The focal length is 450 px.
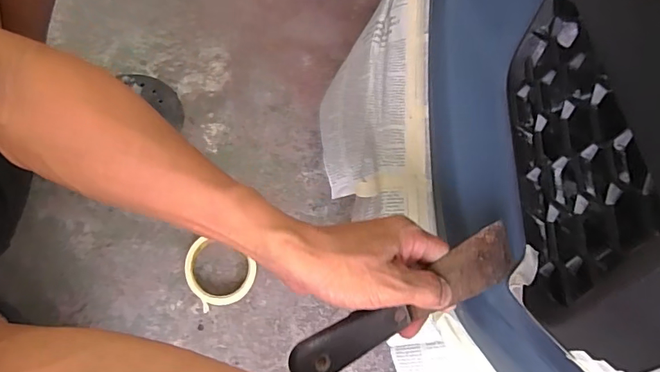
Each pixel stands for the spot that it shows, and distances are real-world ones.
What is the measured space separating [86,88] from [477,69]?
36.6 centimetres

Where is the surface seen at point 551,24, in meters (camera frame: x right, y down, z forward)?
(0.189, -0.140, 0.419)

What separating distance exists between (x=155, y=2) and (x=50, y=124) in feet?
1.777

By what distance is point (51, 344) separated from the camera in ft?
0.832

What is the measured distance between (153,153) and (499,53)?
1.121ft

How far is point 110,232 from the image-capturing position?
600 mm

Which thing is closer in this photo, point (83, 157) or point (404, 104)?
point (83, 157)

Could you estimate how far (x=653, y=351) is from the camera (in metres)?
0.267

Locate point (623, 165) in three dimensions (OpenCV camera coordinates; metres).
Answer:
(0.198, -0.014, 0.340)

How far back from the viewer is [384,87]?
517 mm

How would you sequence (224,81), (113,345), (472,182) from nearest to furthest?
(113,345) < (472,182) < (224,81)

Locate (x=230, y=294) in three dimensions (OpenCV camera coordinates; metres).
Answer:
(-0.134, 0.145, 0.588)

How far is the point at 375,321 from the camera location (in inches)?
13.17

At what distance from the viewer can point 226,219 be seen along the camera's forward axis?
1.018 feet

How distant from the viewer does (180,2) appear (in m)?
0.729

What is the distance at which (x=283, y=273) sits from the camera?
0.321 m

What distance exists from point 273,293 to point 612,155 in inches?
16.26

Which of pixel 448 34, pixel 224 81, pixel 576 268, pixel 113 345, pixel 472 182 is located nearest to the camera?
pixel 113 345

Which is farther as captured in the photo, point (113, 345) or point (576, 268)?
point (576, 268)

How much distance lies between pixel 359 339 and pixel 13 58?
301 mm

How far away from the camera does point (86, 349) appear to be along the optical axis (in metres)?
0.256

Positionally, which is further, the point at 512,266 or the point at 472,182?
the point at 472,182

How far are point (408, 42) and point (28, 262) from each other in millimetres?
578
